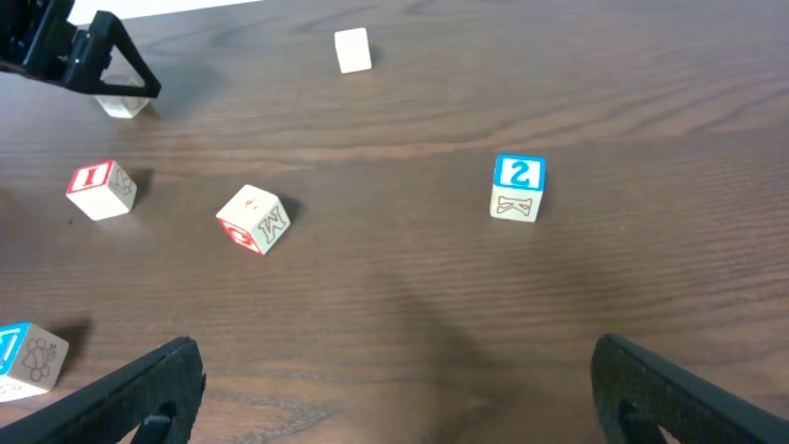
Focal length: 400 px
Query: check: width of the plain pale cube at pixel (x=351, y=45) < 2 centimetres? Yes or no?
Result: No.
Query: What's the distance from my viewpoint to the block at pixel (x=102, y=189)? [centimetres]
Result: Its depth is about 28.8 centimetres.
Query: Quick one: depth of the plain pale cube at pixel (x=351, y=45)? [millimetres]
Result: Estimated at 386 millimetres.
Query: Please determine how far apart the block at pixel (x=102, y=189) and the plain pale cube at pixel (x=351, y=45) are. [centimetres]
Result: Roughly 24.6 centimetres in a straight line.
